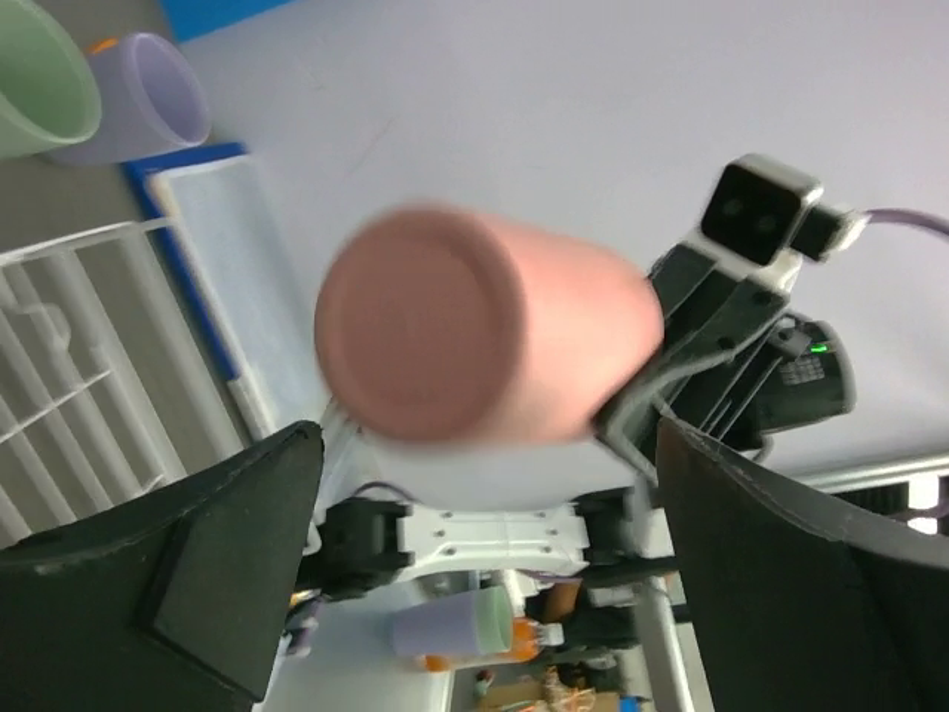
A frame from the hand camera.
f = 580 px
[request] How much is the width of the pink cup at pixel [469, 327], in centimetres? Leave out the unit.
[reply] 5.7
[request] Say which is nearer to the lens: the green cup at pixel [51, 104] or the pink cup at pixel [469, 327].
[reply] pink cup
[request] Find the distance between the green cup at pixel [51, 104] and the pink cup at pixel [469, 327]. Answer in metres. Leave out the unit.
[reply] 0.351
